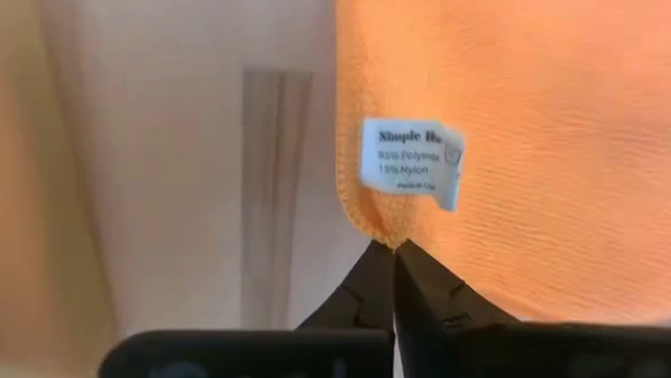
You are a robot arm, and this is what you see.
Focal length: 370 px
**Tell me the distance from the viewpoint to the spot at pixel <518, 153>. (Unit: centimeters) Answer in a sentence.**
The range from the camera to the spot at pixel <518, 153> is 12 cm.

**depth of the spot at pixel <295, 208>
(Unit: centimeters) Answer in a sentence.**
The camera sees the spot at pixel <295, 208> at a depth of 13 cm.

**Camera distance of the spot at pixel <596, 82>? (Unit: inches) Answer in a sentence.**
Measured from the camera, the spot at pixel <596, 82> is 4 in away.

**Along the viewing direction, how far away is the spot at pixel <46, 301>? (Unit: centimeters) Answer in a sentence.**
The camera sees the spot at pixel <46, 301> at a depth of 14 cm.

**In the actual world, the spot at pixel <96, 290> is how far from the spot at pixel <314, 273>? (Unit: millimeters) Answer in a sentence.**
The vector from the spot at pixel <96, 290> to the spot at pixel <314, 273> has a length of 87 mm.

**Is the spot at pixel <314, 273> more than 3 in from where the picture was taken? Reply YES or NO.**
YES

